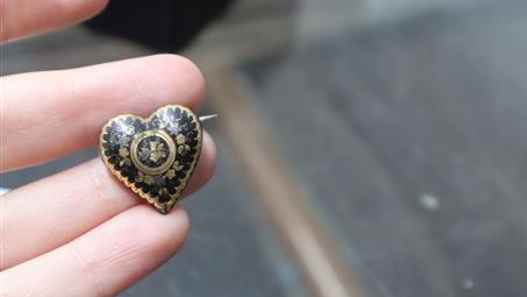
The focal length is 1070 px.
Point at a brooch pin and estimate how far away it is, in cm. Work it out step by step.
Pixel: (154, 153)
Edge pixels: (105, 164), (201, 141)
Size in pixels = √((201 - 105)² + (164 - 141)²) = 99 px
True size ≈ 2.1 cm
Depth = focal length · true size / size in pixels = 1070 · 2.1 / 99 = 22.7 cm
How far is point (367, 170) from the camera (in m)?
0.29
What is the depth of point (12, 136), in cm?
22.7
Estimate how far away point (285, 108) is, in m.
0.30
